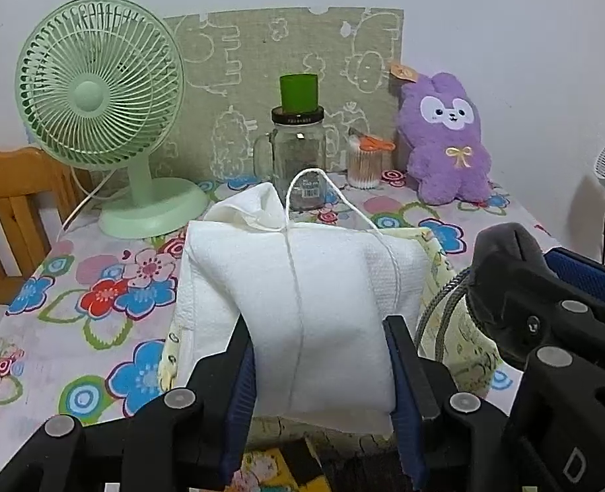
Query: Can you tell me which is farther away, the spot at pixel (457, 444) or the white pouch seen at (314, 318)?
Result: The white pouch seen at (314, 318) is more distant.
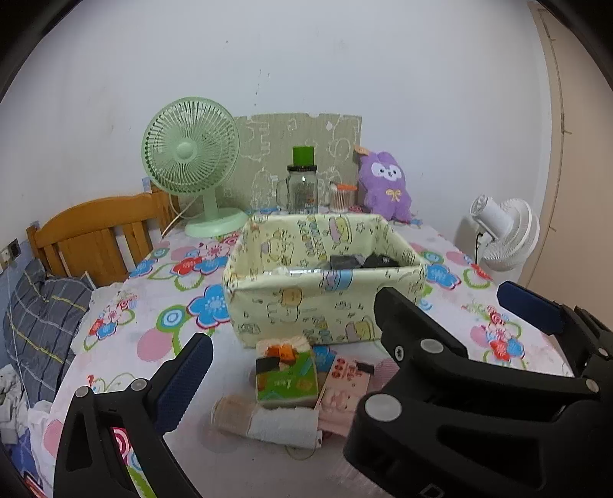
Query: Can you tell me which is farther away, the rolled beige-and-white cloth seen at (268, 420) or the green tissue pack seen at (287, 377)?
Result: The green tissue pack is more distant.
